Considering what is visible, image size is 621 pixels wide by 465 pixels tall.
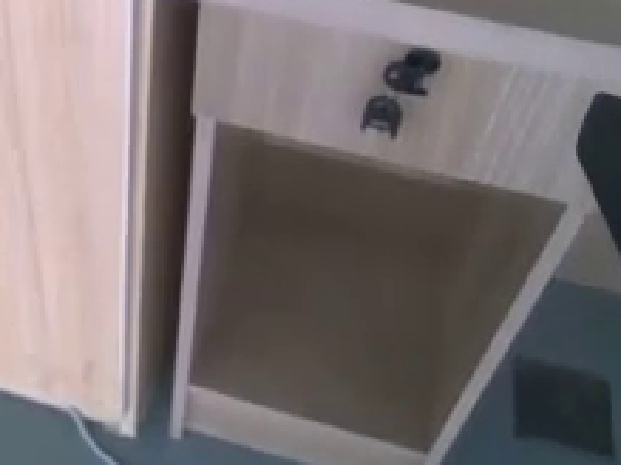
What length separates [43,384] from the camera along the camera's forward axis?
0.972 m

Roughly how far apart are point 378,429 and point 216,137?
0.433 meters

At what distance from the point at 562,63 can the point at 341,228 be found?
0.591 meters

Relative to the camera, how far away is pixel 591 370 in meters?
1.228

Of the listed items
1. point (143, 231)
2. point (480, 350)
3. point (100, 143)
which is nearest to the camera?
point (100, 143)

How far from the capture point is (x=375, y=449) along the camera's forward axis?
1.018 metres

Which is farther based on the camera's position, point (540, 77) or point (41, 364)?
point (41, 364)

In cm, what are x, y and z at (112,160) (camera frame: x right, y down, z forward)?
(-14.7, -5.3, 68.8)

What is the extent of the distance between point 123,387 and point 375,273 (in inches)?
12.86

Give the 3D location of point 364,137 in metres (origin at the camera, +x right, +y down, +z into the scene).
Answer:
(0.033, -0.063, 0.645)

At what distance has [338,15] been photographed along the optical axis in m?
0.558

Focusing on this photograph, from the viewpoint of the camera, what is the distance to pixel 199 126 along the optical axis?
68.0 cm

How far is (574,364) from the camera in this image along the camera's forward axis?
48.40 inches

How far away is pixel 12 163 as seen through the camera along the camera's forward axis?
2.333 ft

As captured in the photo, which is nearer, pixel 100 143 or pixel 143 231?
pixel 100 143

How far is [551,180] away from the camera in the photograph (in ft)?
2.148

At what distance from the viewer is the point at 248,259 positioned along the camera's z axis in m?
1.093

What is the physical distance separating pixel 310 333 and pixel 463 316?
178 millimetres

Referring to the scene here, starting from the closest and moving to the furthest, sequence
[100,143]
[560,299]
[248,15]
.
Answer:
[248,15], [100,143], [560,299]

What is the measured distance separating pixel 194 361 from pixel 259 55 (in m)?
0.459

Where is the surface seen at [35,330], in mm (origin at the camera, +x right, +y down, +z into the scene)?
(-266, 96, 894)

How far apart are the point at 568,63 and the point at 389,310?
560mm
